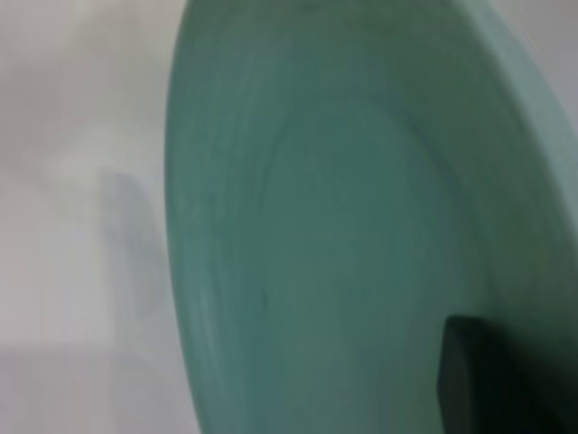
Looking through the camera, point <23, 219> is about 31.0 centimetres away.
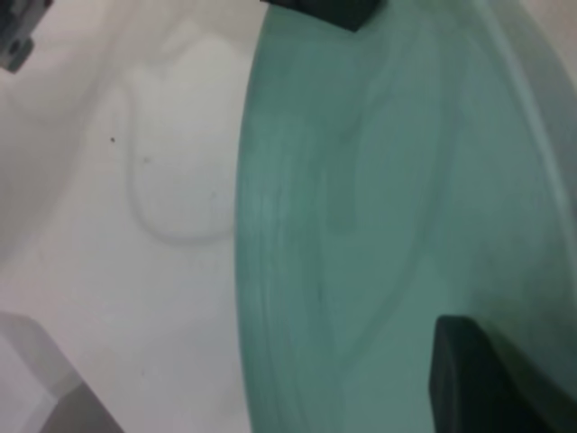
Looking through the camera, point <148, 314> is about 33.4 centimetres away.
